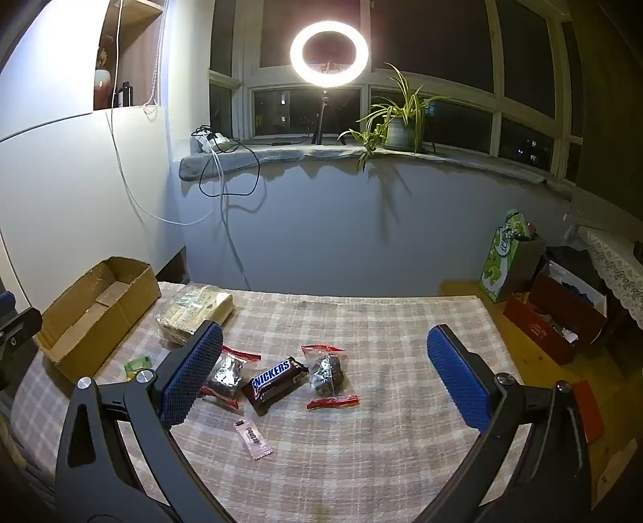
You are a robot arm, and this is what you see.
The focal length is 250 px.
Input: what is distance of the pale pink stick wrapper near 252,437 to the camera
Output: 195mm.
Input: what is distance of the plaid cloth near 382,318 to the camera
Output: 358mm.
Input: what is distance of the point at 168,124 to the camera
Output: 626mm.
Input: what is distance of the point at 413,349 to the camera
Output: 303mm.
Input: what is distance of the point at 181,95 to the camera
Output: 647mm.
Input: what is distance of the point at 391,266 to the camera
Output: 825mm.
